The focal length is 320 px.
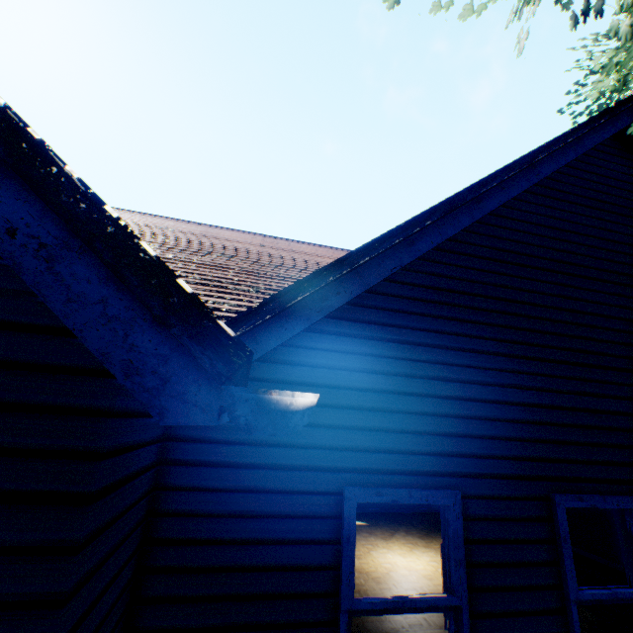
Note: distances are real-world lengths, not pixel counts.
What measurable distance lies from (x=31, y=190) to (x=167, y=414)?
0.89 m

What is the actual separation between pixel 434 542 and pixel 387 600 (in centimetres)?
856

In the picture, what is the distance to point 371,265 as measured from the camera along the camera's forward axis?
278 centimetres

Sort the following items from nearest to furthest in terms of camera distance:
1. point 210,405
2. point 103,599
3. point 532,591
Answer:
point 210,405 → point 103,599 → point 532,591

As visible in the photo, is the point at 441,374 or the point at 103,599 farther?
the point at 441,374

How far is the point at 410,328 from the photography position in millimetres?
3145

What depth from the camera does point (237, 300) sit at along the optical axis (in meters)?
3.62

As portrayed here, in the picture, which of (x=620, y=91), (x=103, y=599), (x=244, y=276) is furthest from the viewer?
(x=620, y=91)

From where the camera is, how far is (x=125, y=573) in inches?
73.3

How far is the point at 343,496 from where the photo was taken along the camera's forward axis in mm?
2527

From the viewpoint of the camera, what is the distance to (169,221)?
8.02 m

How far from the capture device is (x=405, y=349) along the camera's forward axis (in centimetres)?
306

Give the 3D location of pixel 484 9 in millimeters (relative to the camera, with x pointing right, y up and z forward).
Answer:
(1334, 2443, 2518)

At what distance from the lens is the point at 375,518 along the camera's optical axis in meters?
11.0

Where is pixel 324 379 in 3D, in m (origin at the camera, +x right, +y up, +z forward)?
(0.07, -0.55, 2.79)

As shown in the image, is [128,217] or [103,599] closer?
[103,599]

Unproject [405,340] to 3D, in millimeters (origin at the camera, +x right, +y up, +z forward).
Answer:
(864, -237, 3090)

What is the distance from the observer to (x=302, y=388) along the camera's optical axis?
273 cm

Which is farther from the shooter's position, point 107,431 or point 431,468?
point 431,468

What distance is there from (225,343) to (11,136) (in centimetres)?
96

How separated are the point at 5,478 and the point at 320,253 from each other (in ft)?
23.4

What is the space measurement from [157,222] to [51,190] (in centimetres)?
741

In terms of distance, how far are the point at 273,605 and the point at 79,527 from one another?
5.54 ft
